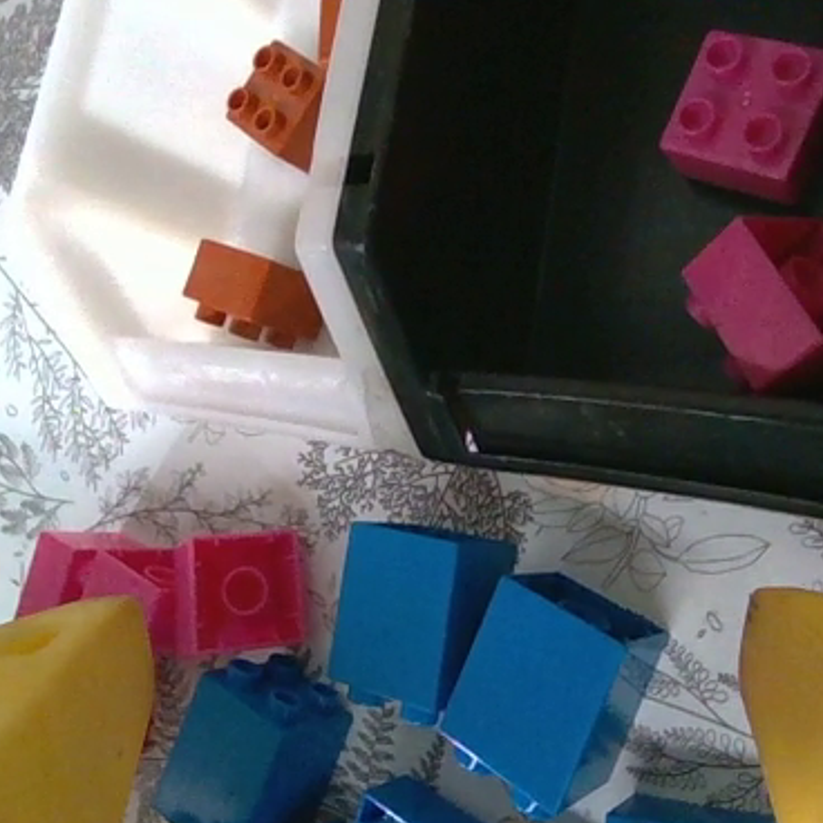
### For my lab report, what is the width of the blue brick seen at x=555, y=674 in cm? Leave out the unit.
3.9

### Of the magenta brick seen at x=754, y=106 and the brown lego seen at x=247, y=294, which lies nearer to the camera?
magenta brick

### Let me know the depth of the blue brick seen at x=555, y=674. In cm, please. Leave out the unit.
18.5

